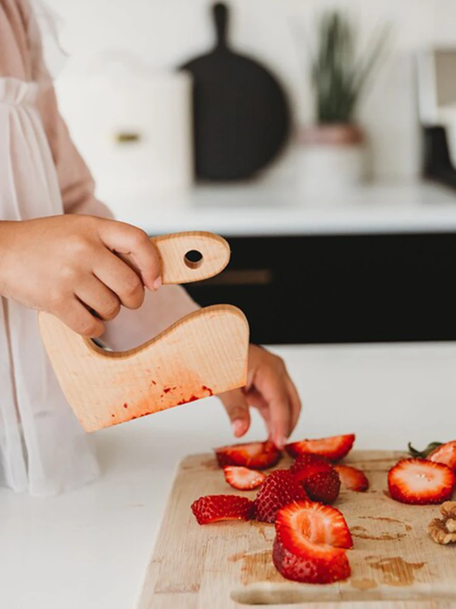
[request] From where the camera sits, does the spot at pixel x=423, y=497 lie nearer than the spot at pixel x=354, y=397?
[reply] Yes.
[request] How far away does the sliced strawberry at pixel x=311, y=543 sit from the point where this was shot? Round it.
[reply] 70 cm.
[request] I'm checking: the spot at pixel x=135, y=260 further than 200 cm from the camera?
[reply] No.
